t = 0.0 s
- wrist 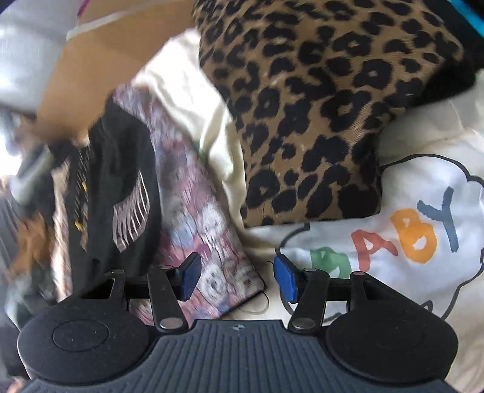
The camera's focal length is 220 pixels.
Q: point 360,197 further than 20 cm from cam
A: Nope.
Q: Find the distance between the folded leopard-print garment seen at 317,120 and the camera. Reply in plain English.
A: 11.6 cm or so.
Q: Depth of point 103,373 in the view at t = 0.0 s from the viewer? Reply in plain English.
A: Point 103,373 in the view at t = 0.0 s sits about 3.2 cm away.
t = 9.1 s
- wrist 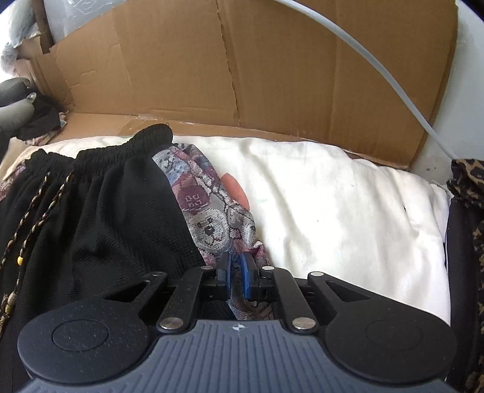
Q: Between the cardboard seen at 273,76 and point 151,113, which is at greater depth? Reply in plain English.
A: Point 151,113 is more distant.
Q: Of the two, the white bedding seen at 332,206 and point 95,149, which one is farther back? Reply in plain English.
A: It's point 95,149.
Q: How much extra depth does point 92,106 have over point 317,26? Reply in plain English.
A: Something like 27.0 cm.
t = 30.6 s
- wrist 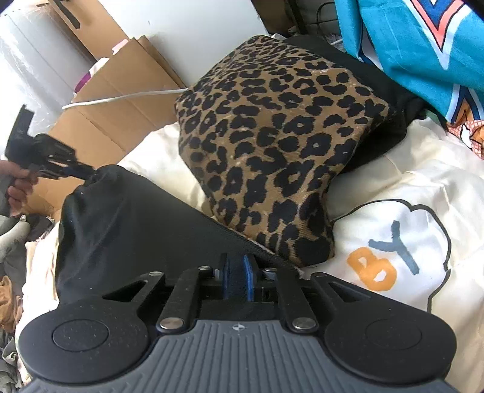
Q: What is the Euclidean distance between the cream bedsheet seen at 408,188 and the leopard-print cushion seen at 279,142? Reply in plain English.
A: ~12.3 cm
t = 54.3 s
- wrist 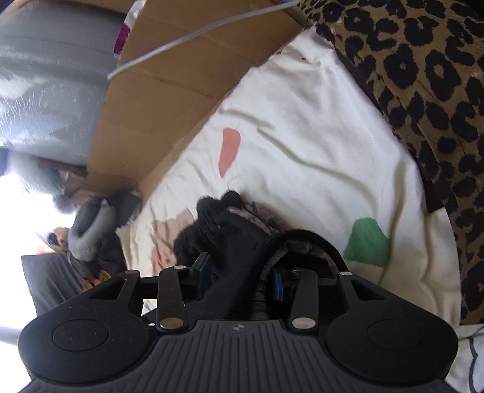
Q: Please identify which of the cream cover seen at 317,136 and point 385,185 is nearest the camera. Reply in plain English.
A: Point 385,185 is the nearer one.
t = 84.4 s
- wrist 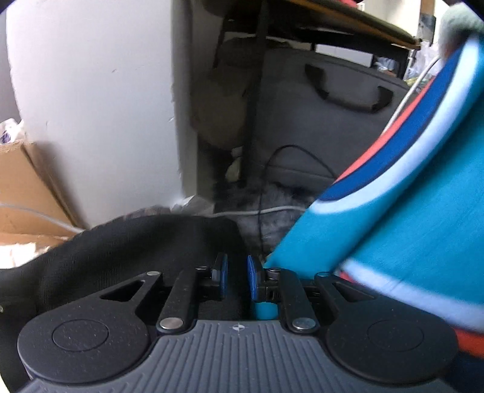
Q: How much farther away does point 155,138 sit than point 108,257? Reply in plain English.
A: 5.4 cm farther.
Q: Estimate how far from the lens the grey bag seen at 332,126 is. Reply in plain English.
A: Somewhere near 38.0 cm.
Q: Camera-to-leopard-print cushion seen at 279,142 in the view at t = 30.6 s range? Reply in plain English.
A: Depth: 18.7 cm.
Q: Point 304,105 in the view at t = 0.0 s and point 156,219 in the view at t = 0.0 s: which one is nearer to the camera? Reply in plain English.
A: Going with point 304,105 in the view at t = 0.0 s.
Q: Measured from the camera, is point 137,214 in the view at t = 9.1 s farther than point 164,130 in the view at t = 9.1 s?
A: Nope.
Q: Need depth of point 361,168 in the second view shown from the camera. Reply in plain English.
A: It's 18.8 cm away.
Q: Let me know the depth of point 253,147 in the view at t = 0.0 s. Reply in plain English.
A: Roughly 15.4 cm.
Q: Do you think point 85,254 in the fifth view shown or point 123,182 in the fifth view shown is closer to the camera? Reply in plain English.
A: The nearer one is point 85,254 in the fifth view shown.
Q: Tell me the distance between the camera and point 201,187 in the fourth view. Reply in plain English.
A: The depth is 39.1 cm.
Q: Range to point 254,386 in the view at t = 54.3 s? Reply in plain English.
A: 3.6 cm, roughly.
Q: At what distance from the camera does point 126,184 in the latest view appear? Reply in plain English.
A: The depth is 29.3 cm.
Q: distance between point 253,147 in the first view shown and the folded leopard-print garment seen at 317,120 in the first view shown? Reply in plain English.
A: About 5.2 cm, straight-line.
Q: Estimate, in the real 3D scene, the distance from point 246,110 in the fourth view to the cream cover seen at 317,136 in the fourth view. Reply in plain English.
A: approx 13.6 cm
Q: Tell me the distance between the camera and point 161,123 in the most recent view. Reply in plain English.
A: About 24.7 cm from the camera.
